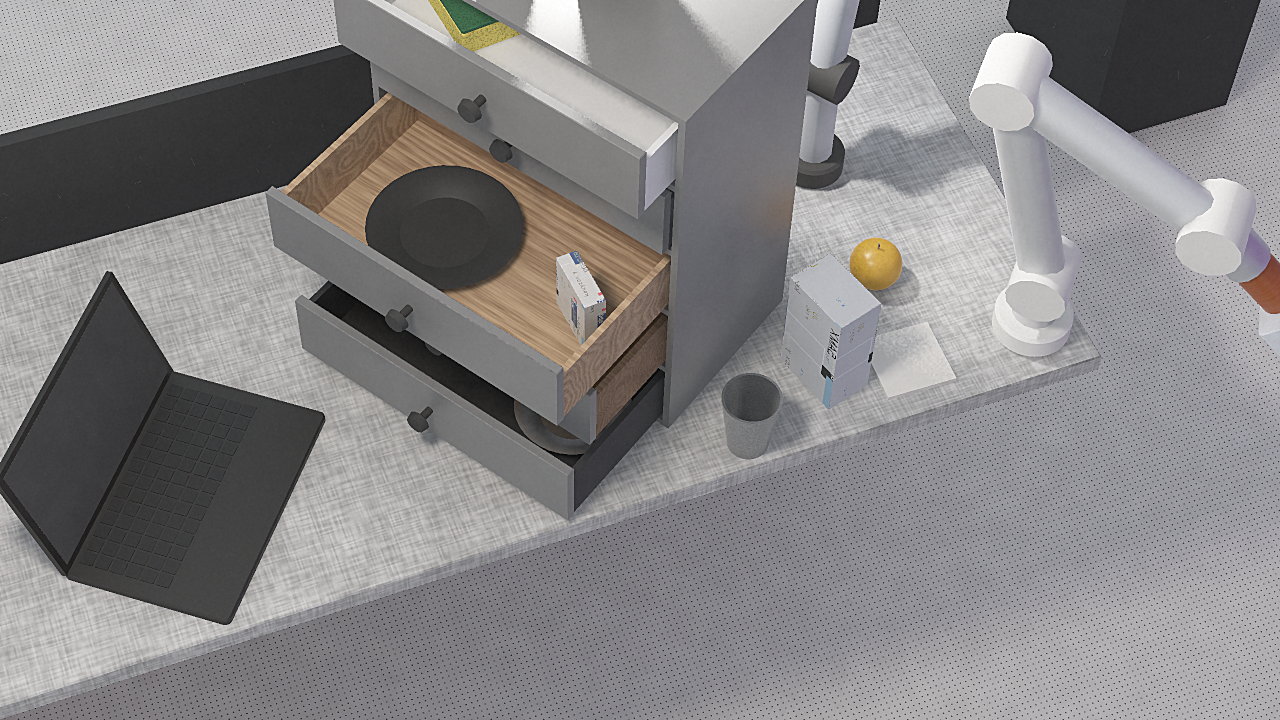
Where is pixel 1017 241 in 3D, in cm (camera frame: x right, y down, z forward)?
(44.8, -14.1, 286.4)

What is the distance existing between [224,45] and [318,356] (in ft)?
5.51

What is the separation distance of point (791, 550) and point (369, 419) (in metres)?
1.14

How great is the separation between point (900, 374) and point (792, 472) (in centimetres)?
101.5

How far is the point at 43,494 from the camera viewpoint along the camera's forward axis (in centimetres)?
271.2

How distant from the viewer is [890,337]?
117.96 inches

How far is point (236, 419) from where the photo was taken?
2.90m

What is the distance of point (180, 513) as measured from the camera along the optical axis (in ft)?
9.24

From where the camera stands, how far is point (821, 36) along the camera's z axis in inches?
116.02

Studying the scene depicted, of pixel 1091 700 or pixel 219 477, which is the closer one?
pixel 219 477

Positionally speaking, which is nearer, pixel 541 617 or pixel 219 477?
pixel 219 477

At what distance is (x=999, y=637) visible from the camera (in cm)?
379.3

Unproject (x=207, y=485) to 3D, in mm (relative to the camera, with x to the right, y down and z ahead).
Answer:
(-509, 148, 2840)

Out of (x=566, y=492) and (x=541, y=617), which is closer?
(x=566, y=492)

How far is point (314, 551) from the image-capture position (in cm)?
280.7

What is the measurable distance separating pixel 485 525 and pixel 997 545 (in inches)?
51.39

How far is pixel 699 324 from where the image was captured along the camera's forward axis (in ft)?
9.24
